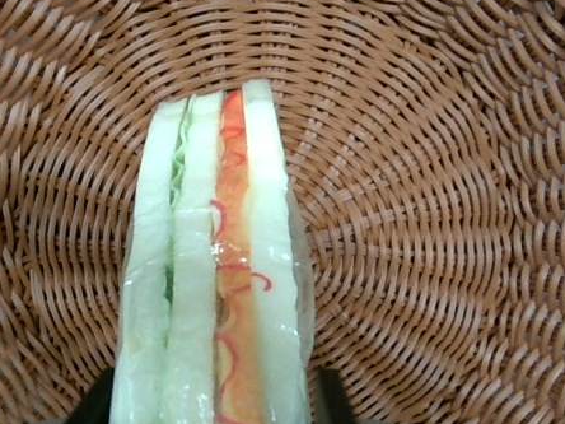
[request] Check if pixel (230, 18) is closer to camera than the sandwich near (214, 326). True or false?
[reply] false
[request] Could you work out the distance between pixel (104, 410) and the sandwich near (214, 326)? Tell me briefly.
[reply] As the crow flies, pixel (104, 410) to the sandwich near (214, 326) is 3.8 cm.
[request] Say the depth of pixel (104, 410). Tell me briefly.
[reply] The estimated depth of pixel (104, 410) from the camera is 12.8 cm.
